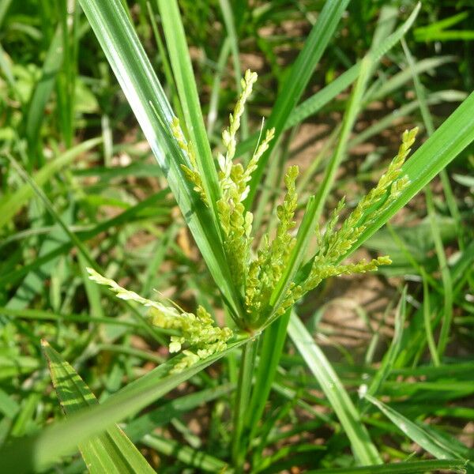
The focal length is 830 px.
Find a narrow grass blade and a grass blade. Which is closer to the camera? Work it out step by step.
Narrow grass blade: pixel (343, 135), depth ≈ 13.6 cm
Grass blade: pixel (334, 392), depth ≈ 19.7 cm
Comparison: 13.6 < 19.7
Answer: narrow grass blade
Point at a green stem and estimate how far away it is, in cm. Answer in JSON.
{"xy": [243, 400], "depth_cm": 18.1}
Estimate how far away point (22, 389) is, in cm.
22.8
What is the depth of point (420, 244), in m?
0.259
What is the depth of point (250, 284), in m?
0.151
